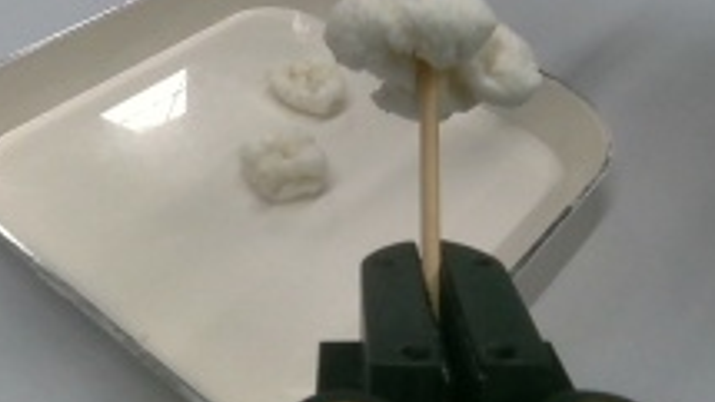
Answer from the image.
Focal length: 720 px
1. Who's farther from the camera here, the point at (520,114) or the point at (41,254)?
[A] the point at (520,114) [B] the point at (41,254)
A
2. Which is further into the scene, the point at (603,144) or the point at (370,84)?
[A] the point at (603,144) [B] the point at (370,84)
B
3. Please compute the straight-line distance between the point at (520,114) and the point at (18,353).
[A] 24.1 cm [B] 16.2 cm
B
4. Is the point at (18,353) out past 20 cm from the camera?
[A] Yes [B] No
B
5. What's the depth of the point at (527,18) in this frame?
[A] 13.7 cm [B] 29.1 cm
B
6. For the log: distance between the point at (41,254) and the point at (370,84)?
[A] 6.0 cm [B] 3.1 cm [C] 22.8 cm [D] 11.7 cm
D
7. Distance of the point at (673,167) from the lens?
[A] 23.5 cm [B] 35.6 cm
A
